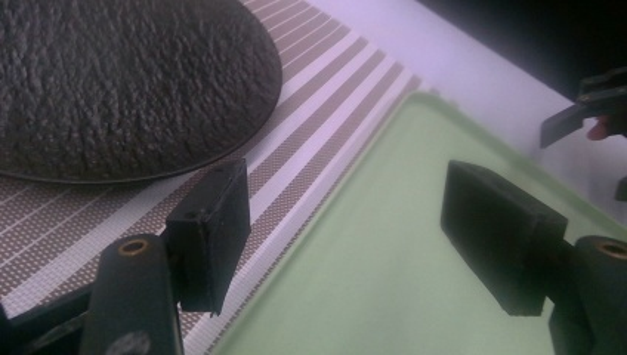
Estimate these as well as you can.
Q: Which one is farther, camera-wise: the spot at <258, 105> or the spot at <595, 145>?
A: The spot at <595, 145>.
Q: How far is the spot at <327, 51> from the spot at <595, 145>?
A: 32.6 centimeters.
Q: From the camera, how far is the spot at <225, 333>?
A: 14.0 centimeters.
Q: How far is the spot at <327, 51> from me, looking through this camera?
A: 29.8 centimeters.
Q: I'd like to know which is nearer the camera: the spot at <27, 218> or the spot at <324, 74>.
A: The spot at <27, 218>.
Q: What distance separates the spot at <391, 330> from the camera?
A: 17.0 centimeters.
